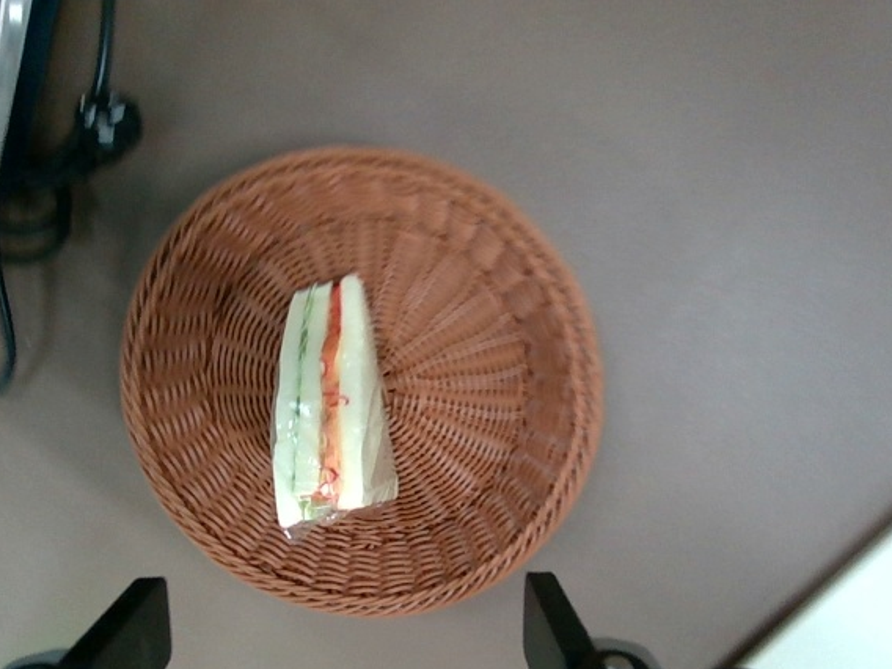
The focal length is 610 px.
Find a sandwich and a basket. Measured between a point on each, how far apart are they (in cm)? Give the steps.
Sandwich: at (332, 404), depth ≈ 32.9 cm
Basket: at (508, 299), depth ≈ 38.6 cm
Difference in the image plane ≈ 12.1 cm
Depth difference = 38.6 − 32.9 = 5.7 cm
Total distance = √(difference in the image plane² + depth difference²) = √(12.1² + 5.7²) = 13.4 cm
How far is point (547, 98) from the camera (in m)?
0.372
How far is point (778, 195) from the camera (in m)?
0.375
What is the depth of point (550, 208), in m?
0.386
